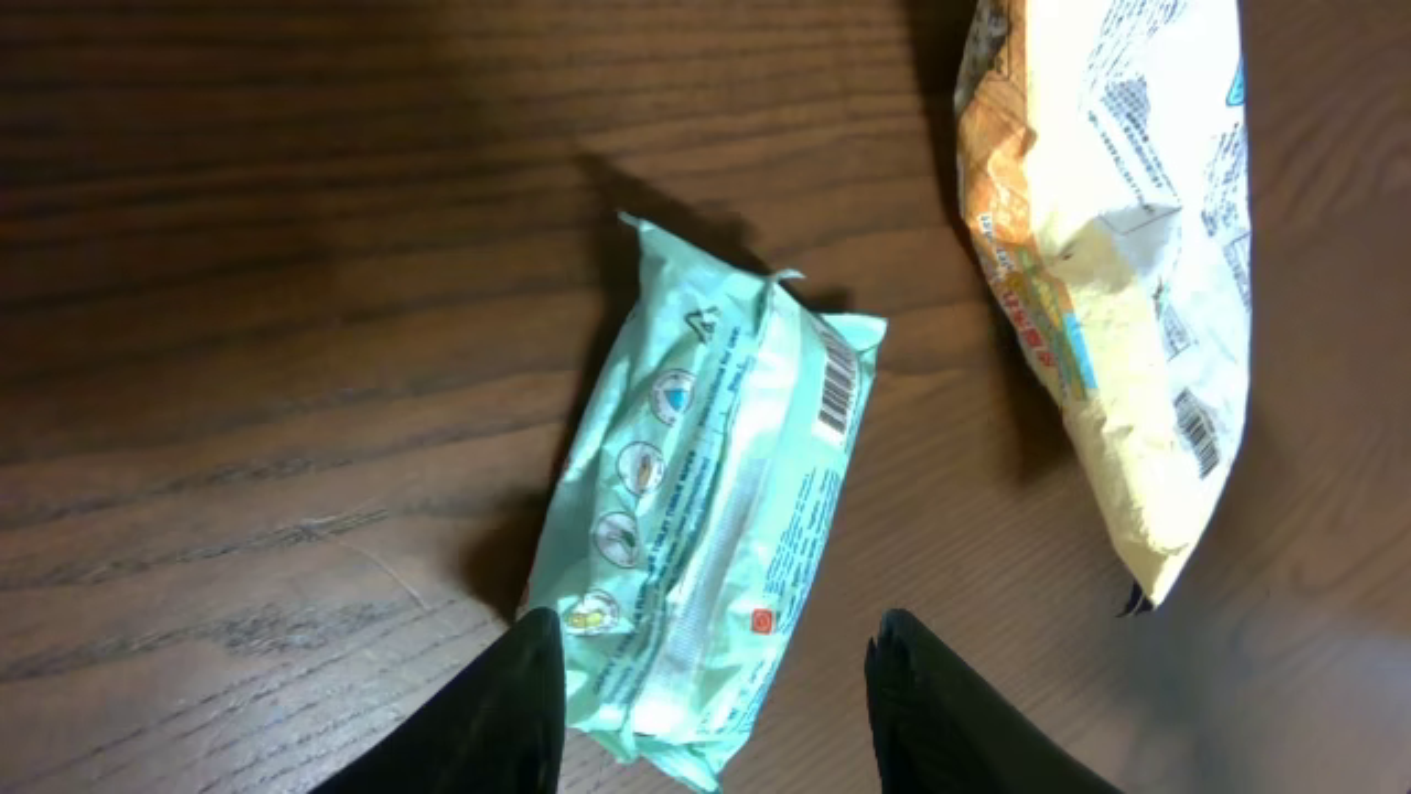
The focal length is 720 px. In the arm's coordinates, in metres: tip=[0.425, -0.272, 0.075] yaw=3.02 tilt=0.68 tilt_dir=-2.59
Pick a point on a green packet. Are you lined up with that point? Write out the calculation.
Green packet: pixel (693, 506)
Where the gripper would land if lowered vertically: (532, 538)
Offset right in the image ~ 0.029 m
Offset up in the image ~ 0.008 m
Image right, in the arm's axes = (cos(yaw), sin(yaw)) = (cos(3.02), sin(3.02)) = (-0.993, 0.121)
Image up, in the arm's axes = (-sin(yaw), cos(yaw)) = (-0.121, -0.993)
Move = offset right * image right + offset up * image up = 0.029 * (-0.993, 0.121) + 0.008 * (-0.121, -0.993) = (-0.030, -0.004) m
Goal = tip + move = (0.425, -0.272) + (-0.030, -0.004) = (0.395, -0.276) m
Distance to move = sqrt((-0.030)**2 + (-0.004)**2) = 0.030 m
Lined up (within 0.02 m)? 0.030 >= 0.02, so no
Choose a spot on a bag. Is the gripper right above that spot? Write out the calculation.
Bag: pixel (1099, 91)
Where the gripper would land if lowered vertically: (532, 538)
Offset right in the image ~ 0.135 m
Offset up in the image ~ 0.108 m
Image right, in the arm's axes = (cos(yaw), sin(yaw)) = (cos(3.02), sin(3.02)) = (-0.993, 0.121)
Image up, in the arm's axes = (-sin(yaw), cos(yaw)) = (-0.121, -0.993)
Move = offset right * image right + offset up * image up = 0.135 * (-0.993, 0.121) + 0.108 * (-0.121, -0.993) = (-0.147, -0.091) m
Goal = tip + move = (0.425, -0.272) + (-0.147, -0.091) = (0.278, -0.363) m
Distance to move = sqrt((-0.147)**2 + (-0.091)**2) = 0.173 m
Lined up (within 0.02 m)? 0.173 >= 0.02, so no
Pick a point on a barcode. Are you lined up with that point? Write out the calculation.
Barcode: pixel (1193, 420)
Where the gripper would land if lowered vertically: (532, 538)
Offset right in the image ~ 0.188 m
Offset up in the image ~ 0.021 m
Image right, in the arm's axes = (cos(yaw), sin(yaw)) = (cos(3.02), sin(3.02)) = (-0.993, 0.121)
Image up, in the arm's axes = (-sin(yaw), cos(yaw)) = (-0.121, -0.993)
Move = offset right * image right + offset up * image up = 0.188 * (-0.993, 0.121) + 0.021 * (-0.121, -0.993) = (-0.189, 0.002) m
Goal = tip + move = (0.425, -0.272) + (-0.189, 0.002) = (0.236, -0.270) m
Distance to move = sqrt((-0.189)**2 + 0.002**2) = 0.189 m
Lined up (within 0.02 m)? 0.189 >= 0.02, so no
